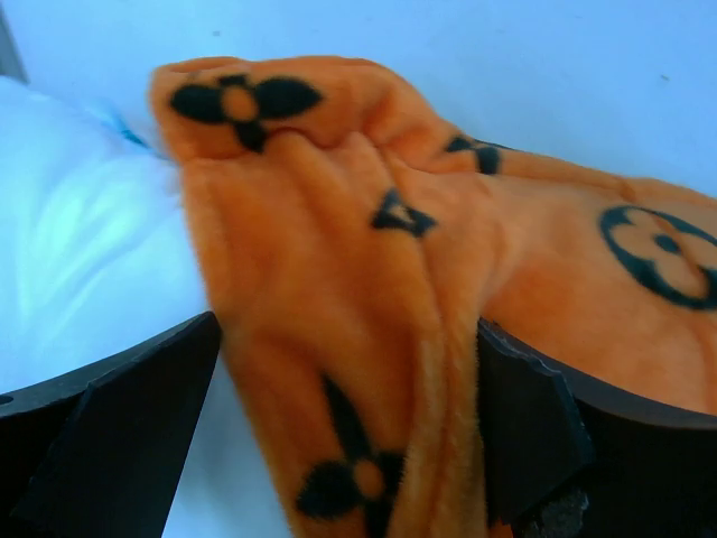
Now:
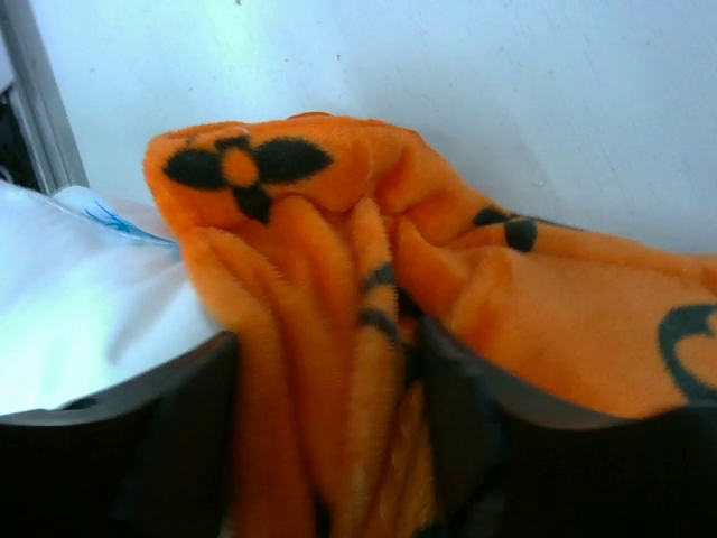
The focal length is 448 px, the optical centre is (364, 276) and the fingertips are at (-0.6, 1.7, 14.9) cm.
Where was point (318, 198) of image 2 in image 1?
[311, 133]
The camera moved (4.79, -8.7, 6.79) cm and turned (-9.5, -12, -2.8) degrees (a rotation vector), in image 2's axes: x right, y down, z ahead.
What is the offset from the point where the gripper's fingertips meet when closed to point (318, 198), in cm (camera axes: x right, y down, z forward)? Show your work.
In image 1: (311, 133)
Lens distortion: small
With the camera's turn undone = (311, 133) rotated by (9.5, 12, 2.8) degrees = (414, 45)
Disparity in y = 45 - 198 = -153 px
Pixels from centre = 45 - 276 = -231 px
Depth = (focal length * move down - pixels from centre * move ahead) / disparity = (448 * (-8.7) - (-231) * 6.79) / (-153) = (-3897.6 - (-1568.49)) / (-153) = -2329.11 / (-153) = 15.2 cm
Right of the camera = (x - centre x) * depth / focal length = (318 - 364) * 15.2 / 448 = -1.6 cm
Down from the camera = (y - centre y) * depth / focal length = (198 - 276) * 15.2 / 448 = -2.6 cm
Offset = (right, down, depth) - fingertips = (-1.6, -2.6, 15.2) - (-0.6, 1.7, 14.9) = (-1.0, -4.3, 0.3) cm
Would the fingertips close on that exact spot? no
